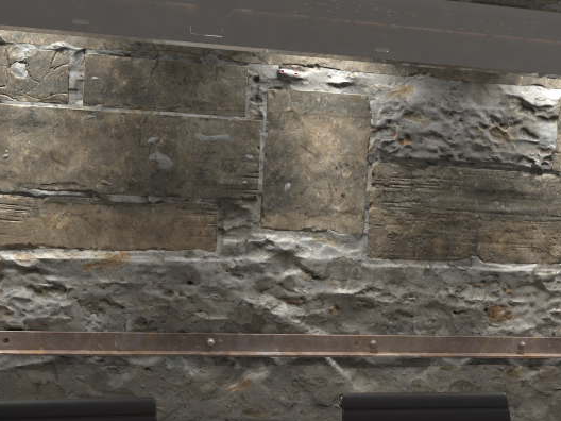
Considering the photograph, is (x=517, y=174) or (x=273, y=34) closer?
(x=273, y=34)

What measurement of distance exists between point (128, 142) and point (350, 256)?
2.74 ft

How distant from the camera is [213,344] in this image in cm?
312

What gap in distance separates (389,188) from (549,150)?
614 mm

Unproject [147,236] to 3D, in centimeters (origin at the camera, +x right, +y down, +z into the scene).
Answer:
(-43, 8, 309)

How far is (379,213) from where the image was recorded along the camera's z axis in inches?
127

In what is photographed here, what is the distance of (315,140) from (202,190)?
414 millimetres

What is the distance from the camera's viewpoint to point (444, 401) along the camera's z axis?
8.22 feet

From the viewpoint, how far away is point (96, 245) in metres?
3.06

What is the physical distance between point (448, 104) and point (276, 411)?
121cm

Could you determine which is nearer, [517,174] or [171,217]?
[171,217]

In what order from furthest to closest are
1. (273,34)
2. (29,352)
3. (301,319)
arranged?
(301,319)
(29,352)
(273,34)

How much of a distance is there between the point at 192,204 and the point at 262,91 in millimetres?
438

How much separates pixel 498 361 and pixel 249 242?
3.31 feet

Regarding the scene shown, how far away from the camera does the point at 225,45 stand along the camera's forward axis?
1574 mm

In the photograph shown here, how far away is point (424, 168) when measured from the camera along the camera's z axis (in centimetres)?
326

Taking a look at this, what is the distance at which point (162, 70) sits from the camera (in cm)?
306

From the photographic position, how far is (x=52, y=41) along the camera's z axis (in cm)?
299

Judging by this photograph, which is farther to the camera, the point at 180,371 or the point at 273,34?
the point at 180,371

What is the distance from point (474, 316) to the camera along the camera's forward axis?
3.32 metres

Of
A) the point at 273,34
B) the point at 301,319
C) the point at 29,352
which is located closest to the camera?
the point at 273,34

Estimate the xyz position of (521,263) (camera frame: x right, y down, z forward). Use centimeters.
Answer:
(87, 19, 336)

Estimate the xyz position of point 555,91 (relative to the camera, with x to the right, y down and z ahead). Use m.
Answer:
(0.99, -0.43, 3.34)
